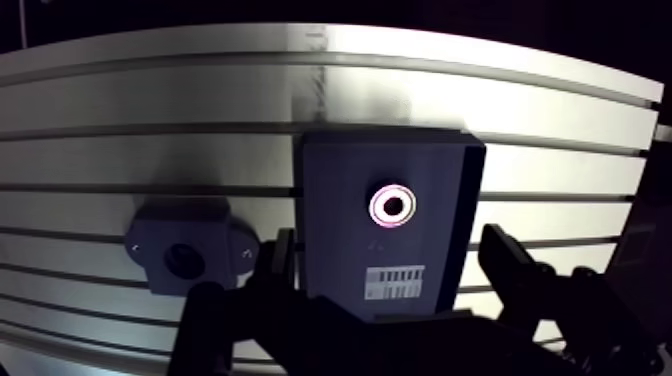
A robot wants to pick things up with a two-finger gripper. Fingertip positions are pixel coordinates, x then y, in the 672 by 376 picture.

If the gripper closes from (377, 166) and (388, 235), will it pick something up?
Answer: Yes

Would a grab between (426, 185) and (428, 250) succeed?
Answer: No

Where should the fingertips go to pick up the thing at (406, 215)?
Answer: [[356, 215], [424, 185]]

